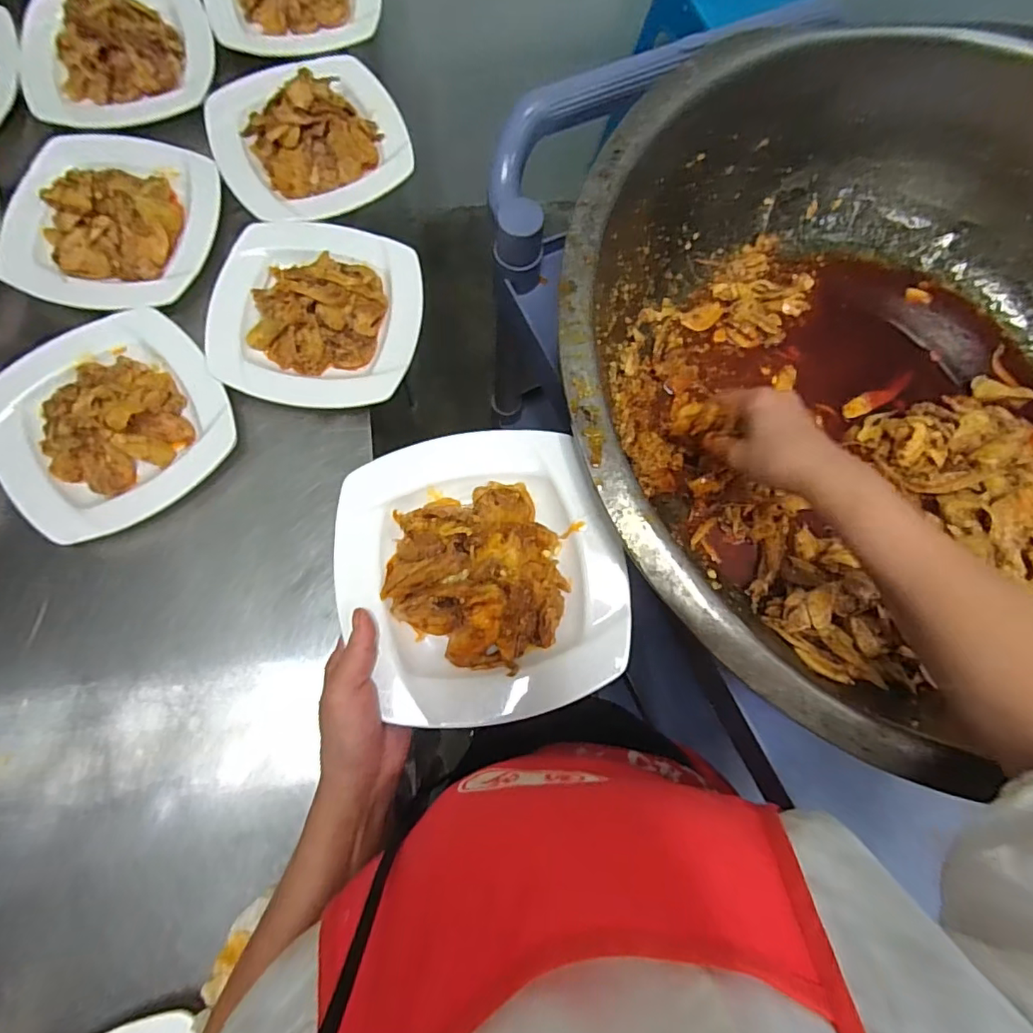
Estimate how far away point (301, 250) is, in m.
0.519
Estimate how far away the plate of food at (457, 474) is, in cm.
38.9
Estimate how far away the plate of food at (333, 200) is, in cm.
58.7
